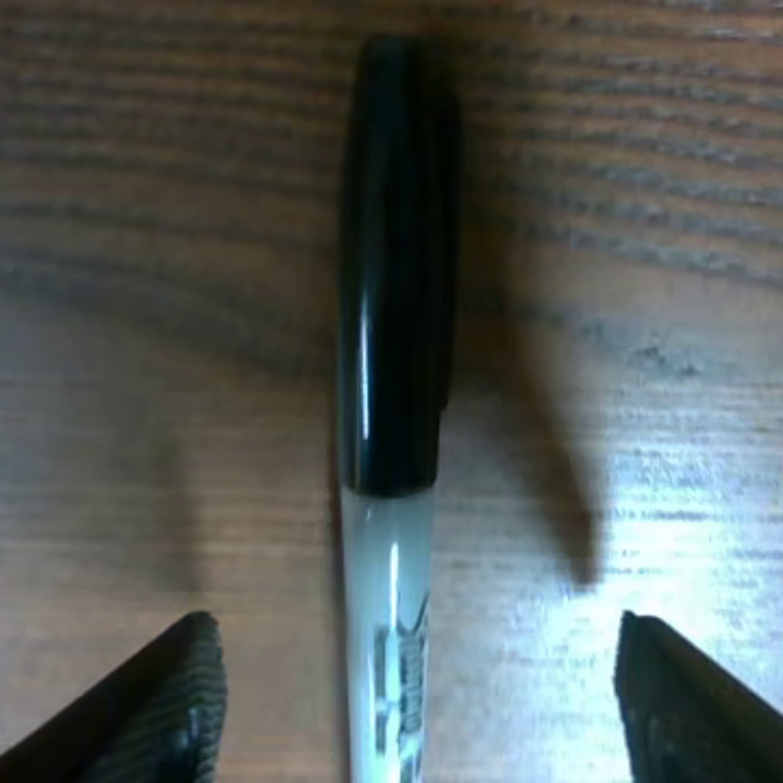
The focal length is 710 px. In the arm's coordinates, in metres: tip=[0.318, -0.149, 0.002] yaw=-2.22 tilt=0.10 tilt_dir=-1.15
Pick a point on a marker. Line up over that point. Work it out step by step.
Marker: pixel (399, 220)
Spot straight below the gripper: (422, 641)
Offset right in the image ≈ -0.002 m
Offset up in the image ≈ 0.056 m
Image right, in the arm's axes = (cos(yaw), sin(yaw)) = (cos(-2.22), sin(-2.22)) = (-0.605, -0.797)
Image up, in the arm's axes = (-sin(yaw), cos(yaw)) = (0.797, -0.605)
Move = offset right × image right + offset up × image up = -0.002 × (-0.605, -0.797) + 0.056 × (0.797, -0.605) = (0.046, -0.032) m
Target = tip + move = (0.318, -0.149) + (0.046, -0.032) = (0.364, -0.181) m
Length of the move = √(0.046² + (-0.032)²) = 0.056 m
Already lined up (within 0.02 m)? 0.056 ≥ 0.02, so no
